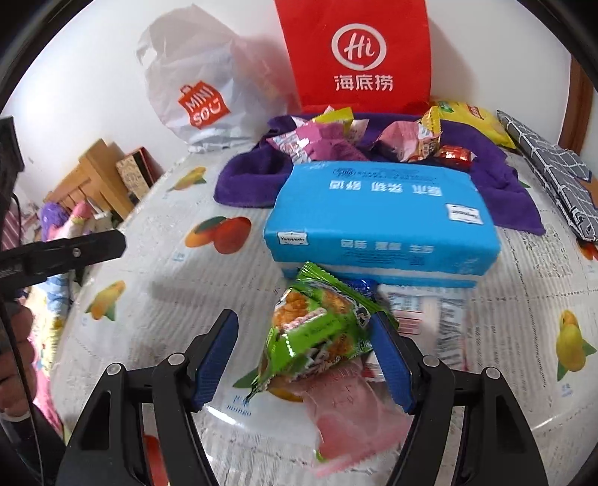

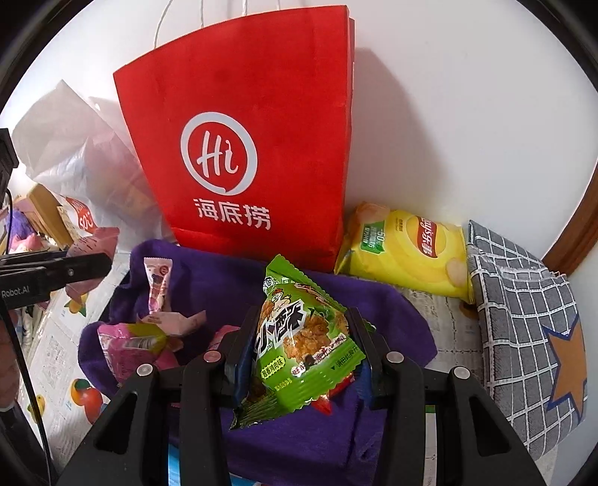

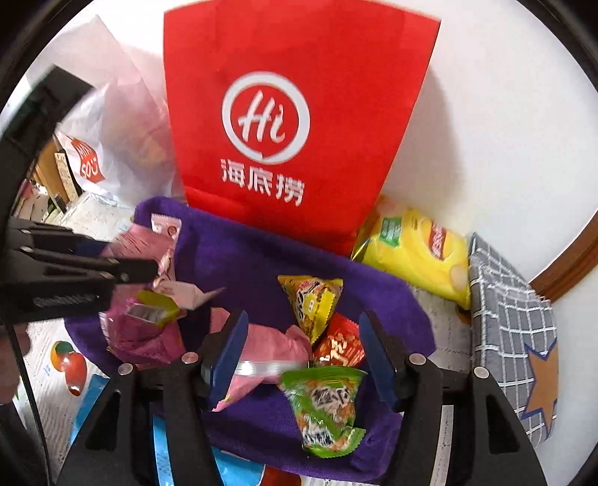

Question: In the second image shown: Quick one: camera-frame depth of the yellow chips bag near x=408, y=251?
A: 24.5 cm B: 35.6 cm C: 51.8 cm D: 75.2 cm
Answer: A

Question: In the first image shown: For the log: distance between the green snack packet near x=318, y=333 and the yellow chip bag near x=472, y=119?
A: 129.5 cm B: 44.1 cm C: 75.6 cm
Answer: B

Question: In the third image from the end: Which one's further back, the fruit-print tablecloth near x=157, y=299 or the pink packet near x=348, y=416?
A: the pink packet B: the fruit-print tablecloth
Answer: B

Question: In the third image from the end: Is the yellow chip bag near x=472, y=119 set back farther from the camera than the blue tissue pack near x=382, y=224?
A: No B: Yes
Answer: B

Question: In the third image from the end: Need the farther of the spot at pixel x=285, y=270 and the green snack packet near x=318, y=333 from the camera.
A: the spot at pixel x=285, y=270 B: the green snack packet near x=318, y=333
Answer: A

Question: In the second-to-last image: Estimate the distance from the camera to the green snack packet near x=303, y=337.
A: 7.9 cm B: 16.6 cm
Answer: A

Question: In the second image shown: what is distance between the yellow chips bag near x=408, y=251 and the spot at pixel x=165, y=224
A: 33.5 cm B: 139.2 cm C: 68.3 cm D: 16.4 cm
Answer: A

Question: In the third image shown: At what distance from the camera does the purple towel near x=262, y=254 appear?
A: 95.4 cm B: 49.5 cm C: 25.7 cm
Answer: C

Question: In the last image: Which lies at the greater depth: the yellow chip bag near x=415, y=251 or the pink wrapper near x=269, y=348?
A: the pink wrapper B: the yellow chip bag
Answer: B

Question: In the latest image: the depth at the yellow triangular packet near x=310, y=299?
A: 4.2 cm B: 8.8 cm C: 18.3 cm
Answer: C

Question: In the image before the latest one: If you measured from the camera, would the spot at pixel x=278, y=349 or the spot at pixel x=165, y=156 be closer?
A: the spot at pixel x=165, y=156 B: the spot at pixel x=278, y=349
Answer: B

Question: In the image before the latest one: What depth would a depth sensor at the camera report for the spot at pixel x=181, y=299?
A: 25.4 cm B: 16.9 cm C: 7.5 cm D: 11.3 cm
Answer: A

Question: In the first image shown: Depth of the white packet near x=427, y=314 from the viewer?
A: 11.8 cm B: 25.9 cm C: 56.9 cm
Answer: A

